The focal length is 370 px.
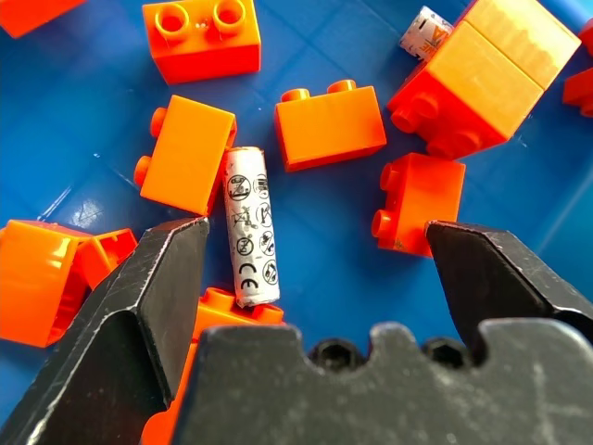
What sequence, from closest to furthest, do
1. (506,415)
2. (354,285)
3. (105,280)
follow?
(506,415), (105,280), (354,285)

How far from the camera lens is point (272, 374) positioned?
4.9 centimetres

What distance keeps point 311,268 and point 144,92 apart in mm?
82

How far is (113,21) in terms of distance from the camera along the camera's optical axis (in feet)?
0.404

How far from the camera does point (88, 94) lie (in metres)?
0.122

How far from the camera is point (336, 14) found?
0.432 ft

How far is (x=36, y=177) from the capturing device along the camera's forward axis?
0.118m

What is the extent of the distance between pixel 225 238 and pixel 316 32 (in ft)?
0.262

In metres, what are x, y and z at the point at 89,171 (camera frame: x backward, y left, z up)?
(-0.120, 0.067, 0.017)

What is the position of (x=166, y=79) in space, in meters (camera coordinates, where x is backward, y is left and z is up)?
(-0.120, 0.041, 0.047)

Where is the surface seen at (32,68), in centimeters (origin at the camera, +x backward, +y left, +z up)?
(-12.1, 8.6, 5.1)

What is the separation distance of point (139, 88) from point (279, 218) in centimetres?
6.5

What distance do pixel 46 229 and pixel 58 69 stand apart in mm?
59

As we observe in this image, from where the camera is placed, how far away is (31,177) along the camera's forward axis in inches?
4.66

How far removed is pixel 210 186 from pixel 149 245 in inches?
1.43

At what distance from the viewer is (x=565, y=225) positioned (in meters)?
0.131

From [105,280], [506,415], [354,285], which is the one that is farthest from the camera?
[354,285]

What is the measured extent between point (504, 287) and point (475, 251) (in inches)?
0.43

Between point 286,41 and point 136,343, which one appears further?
point 286,41

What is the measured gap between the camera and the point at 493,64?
9.9 centimetres

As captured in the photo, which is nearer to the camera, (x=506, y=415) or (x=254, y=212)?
(x=506, y=415)

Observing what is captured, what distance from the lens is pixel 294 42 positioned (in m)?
0.130

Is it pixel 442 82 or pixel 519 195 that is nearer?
pixel 442 82
